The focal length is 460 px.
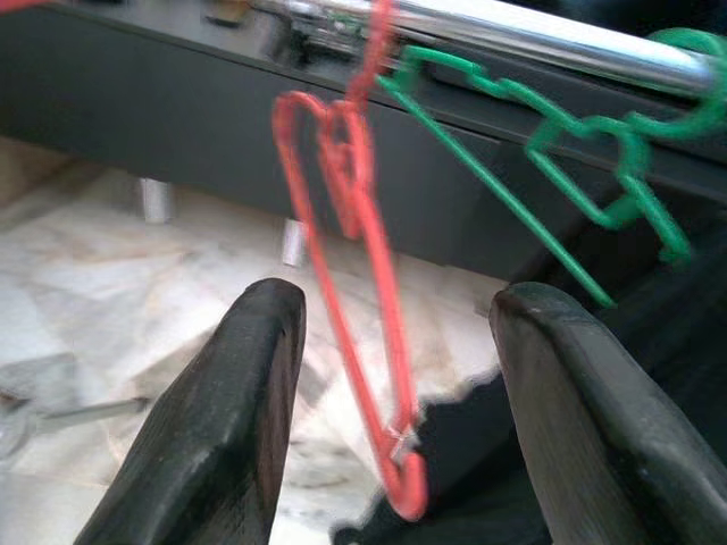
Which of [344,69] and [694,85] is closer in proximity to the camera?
[694,85]

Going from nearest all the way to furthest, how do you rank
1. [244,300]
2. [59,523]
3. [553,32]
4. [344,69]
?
[244,300]
[553,32]
[59,523]
[344,69]

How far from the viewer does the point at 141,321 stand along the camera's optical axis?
0.972 metres

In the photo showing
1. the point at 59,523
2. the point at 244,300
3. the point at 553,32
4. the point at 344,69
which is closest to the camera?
the point at 244,300

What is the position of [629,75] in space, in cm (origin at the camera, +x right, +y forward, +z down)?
(12.5, 22.1, -9.4)

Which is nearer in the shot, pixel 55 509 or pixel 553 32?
pixel 553 32

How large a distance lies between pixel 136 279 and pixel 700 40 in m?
1.083

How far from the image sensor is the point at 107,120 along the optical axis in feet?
3.056

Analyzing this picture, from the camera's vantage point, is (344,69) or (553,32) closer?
(553,32)

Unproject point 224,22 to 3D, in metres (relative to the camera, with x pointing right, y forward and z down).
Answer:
(-0.284, 0.902, -0.491)

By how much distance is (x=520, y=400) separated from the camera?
89 millimetres

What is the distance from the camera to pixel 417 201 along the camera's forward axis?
0.910 meters

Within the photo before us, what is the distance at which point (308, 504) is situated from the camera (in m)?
0.801

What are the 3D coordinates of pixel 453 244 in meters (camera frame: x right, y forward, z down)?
(0.178, 0.968, -0.056)

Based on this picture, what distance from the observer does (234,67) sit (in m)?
0.841

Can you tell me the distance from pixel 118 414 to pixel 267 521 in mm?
911

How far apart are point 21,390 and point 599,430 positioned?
1032 mm

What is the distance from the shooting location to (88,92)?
0.904m

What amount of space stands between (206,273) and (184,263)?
59 millimetres

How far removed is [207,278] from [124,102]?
410 mm

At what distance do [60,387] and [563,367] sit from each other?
1000mm

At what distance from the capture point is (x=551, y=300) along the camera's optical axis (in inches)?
3.29

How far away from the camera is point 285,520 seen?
2.548ft
